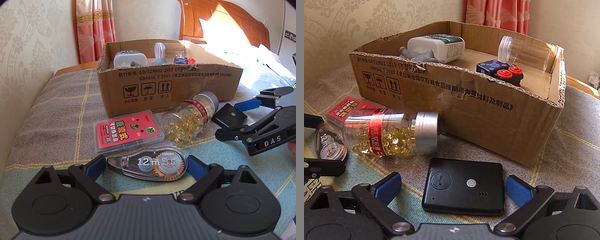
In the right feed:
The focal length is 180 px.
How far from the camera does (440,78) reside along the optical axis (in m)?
0.148

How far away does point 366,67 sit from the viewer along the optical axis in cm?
19.4

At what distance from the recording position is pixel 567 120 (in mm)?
220

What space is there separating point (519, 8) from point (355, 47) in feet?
2.935

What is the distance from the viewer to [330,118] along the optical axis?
0.675 ft

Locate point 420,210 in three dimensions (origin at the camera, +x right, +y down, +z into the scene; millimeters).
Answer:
(-26, 73, 131)

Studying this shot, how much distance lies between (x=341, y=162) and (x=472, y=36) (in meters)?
0.340

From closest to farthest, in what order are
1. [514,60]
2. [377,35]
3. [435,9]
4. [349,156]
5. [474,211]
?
[474,211], [349,156], [514,60], [377,35], [435,9]

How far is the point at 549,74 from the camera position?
0.300 metres

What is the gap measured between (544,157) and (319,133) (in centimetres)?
27.2

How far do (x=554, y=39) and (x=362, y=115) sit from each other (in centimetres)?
135.9

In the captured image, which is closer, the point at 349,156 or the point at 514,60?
the point at 349,156

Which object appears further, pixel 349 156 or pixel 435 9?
pixel 435 9

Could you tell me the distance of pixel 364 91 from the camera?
23.0 cm

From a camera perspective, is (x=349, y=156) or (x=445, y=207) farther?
(x=349, y=156)

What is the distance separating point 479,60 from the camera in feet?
1.071

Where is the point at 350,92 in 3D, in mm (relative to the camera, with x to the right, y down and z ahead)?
(-170, -49, 262)

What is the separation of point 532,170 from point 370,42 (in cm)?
26.4

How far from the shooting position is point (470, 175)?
14.8cm

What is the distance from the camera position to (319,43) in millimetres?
286

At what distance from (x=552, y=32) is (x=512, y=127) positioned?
1.294 meters

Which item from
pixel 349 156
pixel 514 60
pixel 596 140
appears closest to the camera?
pixel 349 156

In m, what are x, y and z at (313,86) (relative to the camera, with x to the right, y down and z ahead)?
(-0.290, -0.077, 0.284)
